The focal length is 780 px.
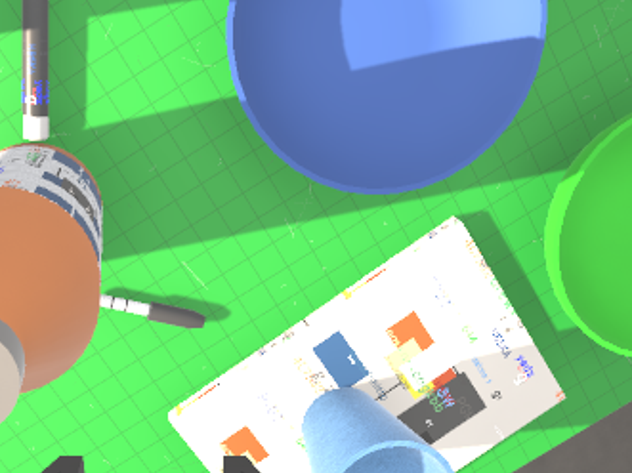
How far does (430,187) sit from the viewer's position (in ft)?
1.431

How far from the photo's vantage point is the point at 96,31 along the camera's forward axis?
0.372 metres

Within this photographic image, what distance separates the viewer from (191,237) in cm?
40.8

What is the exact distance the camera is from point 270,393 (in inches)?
16.95

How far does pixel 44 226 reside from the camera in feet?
0.774

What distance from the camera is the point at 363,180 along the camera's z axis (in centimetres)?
39.5

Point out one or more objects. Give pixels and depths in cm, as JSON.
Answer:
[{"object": "bowl", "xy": [386, 21], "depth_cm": 40.4}, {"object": "marker", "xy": [35, 16], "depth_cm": 35.2}, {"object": "plug", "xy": [155, 311], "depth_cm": 40.2}, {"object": "book", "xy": [390, 349], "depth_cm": 44.3}]

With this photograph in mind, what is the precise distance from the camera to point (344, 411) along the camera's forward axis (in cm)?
40.6
